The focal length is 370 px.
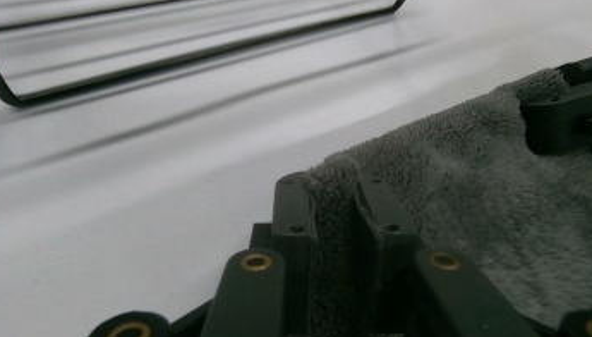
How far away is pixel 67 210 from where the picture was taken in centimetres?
11.8

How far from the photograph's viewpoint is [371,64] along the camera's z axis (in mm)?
195

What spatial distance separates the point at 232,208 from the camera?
0.134 m

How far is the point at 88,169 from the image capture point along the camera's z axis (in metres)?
0.127

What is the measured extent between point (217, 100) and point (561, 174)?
0.143m

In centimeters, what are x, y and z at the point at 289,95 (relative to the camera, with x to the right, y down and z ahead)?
(-0.3, -3.3, 16.9)

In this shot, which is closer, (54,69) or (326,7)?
(54,69)

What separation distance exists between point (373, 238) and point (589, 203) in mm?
120

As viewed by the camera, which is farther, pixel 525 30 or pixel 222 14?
pixel 525 30

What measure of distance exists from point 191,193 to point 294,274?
6.9 centimetres

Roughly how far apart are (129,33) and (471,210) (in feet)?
0.510

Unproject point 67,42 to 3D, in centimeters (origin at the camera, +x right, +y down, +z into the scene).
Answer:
(-9.2, -5.1, 15.0)

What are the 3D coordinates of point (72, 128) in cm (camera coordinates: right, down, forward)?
(-8.0, -1.4, 13.2)

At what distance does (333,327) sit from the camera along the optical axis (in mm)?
88

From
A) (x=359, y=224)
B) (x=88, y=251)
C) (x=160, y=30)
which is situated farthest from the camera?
(x=160, y=30)

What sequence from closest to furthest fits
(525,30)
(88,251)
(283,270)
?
(283,270) < (88,251) < (525,30)

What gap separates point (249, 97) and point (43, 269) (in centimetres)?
9.8

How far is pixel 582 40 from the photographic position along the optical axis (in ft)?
0.896

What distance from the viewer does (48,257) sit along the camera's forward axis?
11.0cm

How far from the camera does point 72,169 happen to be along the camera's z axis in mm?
125

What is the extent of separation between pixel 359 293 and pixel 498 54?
208mm

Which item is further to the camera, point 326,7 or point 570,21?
point 570,21

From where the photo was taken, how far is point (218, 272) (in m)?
0.122
